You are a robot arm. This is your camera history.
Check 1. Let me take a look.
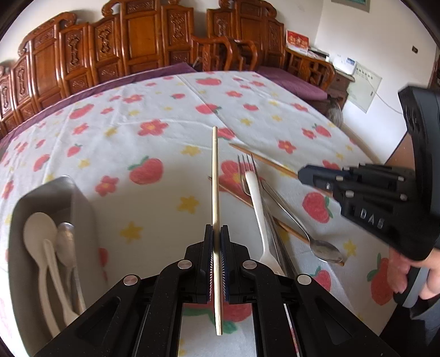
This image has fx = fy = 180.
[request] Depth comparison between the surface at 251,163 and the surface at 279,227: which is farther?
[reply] the surface at 251,163
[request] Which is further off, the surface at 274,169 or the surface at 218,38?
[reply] the surface at 218,38
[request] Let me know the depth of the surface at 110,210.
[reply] roughly 7.0 in
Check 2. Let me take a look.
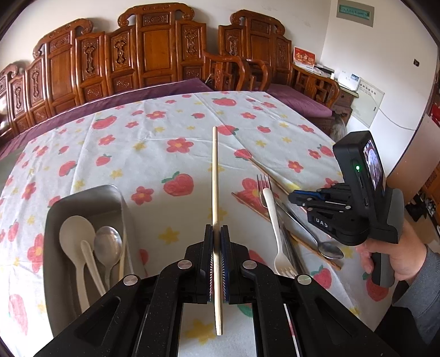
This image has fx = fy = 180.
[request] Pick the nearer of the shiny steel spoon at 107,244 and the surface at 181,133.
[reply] the shiny steel spoon at 107,244
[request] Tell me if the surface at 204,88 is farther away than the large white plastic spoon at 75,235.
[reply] yes
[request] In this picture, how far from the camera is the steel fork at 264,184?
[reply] roughly 11.4 in
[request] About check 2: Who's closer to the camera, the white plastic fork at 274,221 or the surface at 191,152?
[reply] the white plastic fork at 274,221
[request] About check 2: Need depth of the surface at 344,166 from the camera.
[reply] roughly 5.3 in
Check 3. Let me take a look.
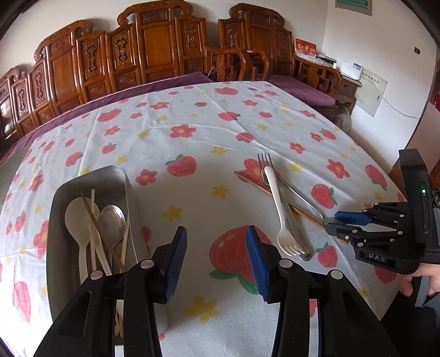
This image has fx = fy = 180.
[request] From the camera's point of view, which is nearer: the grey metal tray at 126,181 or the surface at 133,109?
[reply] the grey metal tray at 126,181
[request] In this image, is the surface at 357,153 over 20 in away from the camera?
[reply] no
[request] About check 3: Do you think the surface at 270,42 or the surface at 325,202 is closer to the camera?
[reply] the surface at 325,202
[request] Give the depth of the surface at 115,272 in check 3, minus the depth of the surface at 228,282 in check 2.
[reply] 3.4 in
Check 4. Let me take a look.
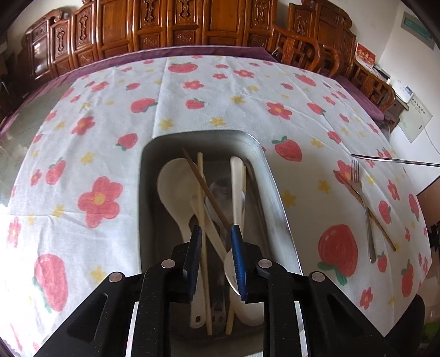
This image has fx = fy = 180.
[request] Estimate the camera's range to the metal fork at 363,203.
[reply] roughly 8.7 in
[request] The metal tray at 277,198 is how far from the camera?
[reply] roughly 5.8 in
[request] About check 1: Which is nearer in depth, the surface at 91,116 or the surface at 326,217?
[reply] the surface at 326,217
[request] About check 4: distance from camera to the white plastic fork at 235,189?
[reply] roughly 7.0 in
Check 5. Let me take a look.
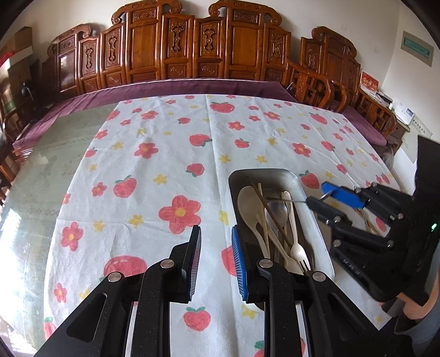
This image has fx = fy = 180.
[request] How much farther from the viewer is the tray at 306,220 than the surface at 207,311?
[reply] roughly 2.5 in
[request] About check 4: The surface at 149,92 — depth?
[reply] roughly 12.2 in
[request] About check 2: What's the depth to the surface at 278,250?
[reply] roughly 8.2 in
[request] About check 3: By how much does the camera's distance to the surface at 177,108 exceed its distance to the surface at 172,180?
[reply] roughly 6.8 in
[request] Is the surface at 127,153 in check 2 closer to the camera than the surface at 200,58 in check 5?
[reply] yes
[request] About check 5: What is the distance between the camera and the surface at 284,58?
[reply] roughly 40.0 in
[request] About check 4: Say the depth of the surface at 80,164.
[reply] roughly 8.0 in
